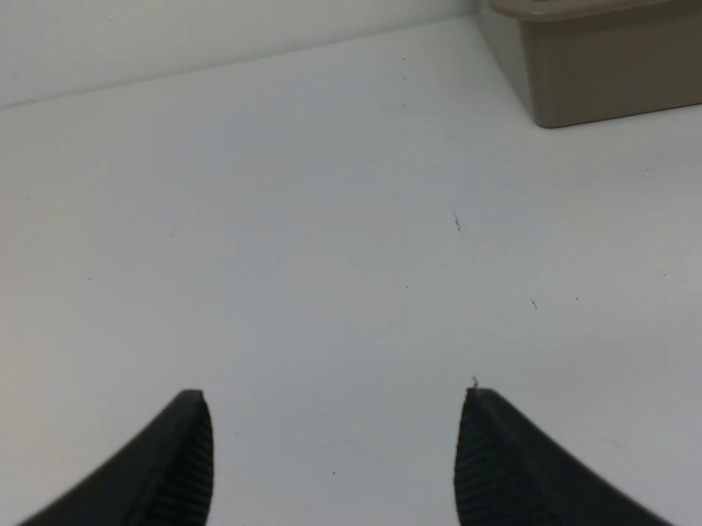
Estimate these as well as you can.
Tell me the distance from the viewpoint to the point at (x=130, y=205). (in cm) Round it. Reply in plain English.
The point at (x=130, y=205) lies at roughly 41 centimeters from the camera.

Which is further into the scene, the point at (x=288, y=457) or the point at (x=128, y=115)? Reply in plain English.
Given the point at (x=288, y=457) and the point at (x=128, y=115), the farther one from the lens is the point at (x=128, y=115).

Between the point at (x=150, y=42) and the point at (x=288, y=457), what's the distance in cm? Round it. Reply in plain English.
distance from the point at (x=150, y=42) to the point at (x=288, y=457) is roughly 39 centimeters

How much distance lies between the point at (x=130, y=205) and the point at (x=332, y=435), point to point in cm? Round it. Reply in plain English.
The vector from the point at (x=130, y=205) to the point at (x=332, y=435) has a length of 22 centimeters.

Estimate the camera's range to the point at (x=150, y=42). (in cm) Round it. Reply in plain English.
From where the picture was taken, the point at (x=150, y=42) is about 53 centimeters away.

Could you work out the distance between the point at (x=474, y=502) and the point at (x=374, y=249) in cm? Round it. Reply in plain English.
The segment joining the point at (x=474, y=502) and the point at (x=374, y=249) has a length of 25 centimeters.

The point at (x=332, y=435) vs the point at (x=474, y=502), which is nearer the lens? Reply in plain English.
Of the point at (x=332, y=435) and the point at (x=474, y=502), nearest the camera position is the point at (x=474, y=502).

